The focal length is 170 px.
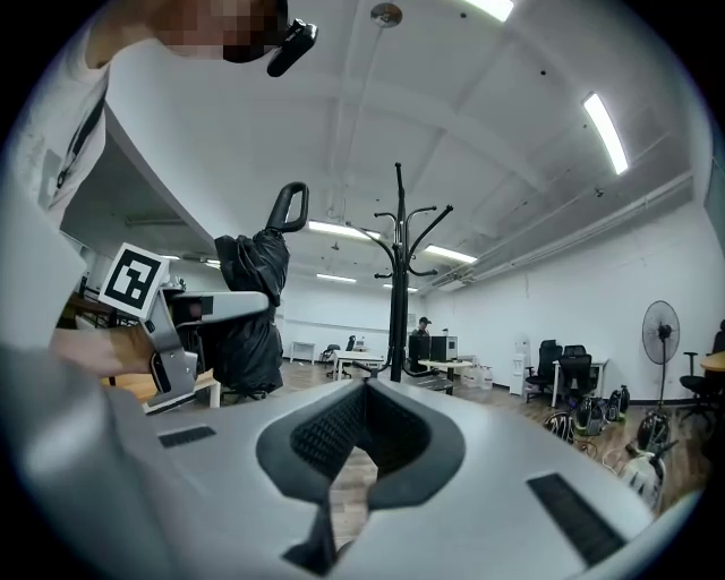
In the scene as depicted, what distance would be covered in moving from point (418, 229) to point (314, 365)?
5.317 m

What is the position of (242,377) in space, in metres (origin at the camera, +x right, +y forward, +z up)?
(-0.150, 0.169, -0.105)

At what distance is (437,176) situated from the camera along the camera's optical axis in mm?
2586

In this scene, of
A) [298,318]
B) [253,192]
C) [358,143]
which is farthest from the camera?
[298,318]

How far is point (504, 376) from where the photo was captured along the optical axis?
330.4cm

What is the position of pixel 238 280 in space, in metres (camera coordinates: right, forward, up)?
(-0.162, 0.188, 0.015)

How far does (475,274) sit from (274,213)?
17.494 feet

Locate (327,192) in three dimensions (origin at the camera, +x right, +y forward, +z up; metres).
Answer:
(-0.748, 3.063, 1.996)

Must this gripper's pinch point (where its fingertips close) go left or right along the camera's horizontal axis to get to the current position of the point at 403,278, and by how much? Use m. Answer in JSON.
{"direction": "right", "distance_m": 0.136}

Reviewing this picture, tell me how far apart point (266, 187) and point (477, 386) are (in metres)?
6.903

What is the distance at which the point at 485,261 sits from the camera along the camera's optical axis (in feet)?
13.660

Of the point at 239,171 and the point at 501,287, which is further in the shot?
the point at 501,287

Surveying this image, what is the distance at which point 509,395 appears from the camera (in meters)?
2.774

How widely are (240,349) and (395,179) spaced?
346.1 centimetres

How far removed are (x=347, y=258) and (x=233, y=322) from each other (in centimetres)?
546.8

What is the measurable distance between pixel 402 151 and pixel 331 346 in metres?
5.815

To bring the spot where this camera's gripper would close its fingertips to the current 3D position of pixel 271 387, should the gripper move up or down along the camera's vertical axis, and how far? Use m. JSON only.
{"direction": "down", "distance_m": 0.078}

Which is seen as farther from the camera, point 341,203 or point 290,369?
point 290,369

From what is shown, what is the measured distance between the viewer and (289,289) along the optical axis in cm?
593.1

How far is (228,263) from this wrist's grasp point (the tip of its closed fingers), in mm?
213

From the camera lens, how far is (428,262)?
16.883ft

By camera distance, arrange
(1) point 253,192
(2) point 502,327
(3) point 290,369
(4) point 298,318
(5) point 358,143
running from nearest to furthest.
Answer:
1. (5) point 358,143
2. (1) point 253,192
3. (2) point 502,327
4. (3) point 290,369
5. (4) point 298,318

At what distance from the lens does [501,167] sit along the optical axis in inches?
82.26

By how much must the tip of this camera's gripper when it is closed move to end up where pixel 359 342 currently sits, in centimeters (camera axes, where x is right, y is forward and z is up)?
(-21.2, 606.2, -182.0)

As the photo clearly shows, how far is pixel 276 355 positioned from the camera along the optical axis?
214 millimetres

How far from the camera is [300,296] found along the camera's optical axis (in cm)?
598.0

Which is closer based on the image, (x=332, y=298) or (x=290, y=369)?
(x=290, y=369)
